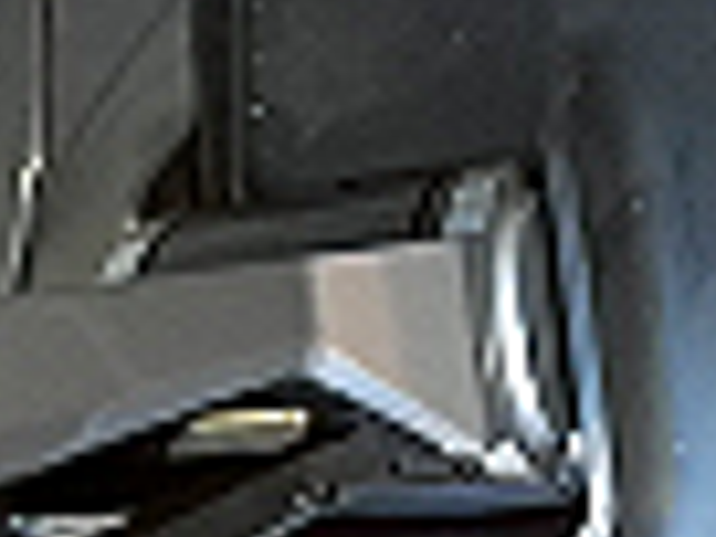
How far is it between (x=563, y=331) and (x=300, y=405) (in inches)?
5.14

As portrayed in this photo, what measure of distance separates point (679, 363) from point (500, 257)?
0.347 ft

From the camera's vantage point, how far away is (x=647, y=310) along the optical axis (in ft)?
1.273

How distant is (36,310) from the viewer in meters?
0.192

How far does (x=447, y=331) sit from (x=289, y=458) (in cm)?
7.3

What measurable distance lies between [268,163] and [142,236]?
0.108m

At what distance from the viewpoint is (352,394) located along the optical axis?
11.17 inches

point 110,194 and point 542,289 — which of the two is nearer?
point 542,289

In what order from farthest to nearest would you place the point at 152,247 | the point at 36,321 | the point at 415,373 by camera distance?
the point at 152,247 → the point at 415,373 → the point at 36,321

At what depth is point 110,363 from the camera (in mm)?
205

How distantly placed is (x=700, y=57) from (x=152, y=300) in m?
0.273

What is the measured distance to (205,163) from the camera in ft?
1.652

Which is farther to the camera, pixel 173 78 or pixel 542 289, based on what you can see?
pixel 173 78

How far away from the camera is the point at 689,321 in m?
0.380

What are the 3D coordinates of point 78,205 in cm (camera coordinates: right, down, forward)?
(-14.7, -3.4, 53.8)

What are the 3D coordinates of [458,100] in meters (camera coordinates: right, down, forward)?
(0.051, -0.085, 0.463)

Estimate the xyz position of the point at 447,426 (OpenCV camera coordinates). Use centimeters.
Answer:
(3.0, 5.3, 30.8)

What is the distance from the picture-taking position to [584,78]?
0.406 metres

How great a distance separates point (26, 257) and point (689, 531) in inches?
15.18

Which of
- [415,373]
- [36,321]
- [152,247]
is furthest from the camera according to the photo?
[152,247]

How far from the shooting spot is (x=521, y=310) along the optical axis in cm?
33.8

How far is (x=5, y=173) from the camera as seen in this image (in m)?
0.563
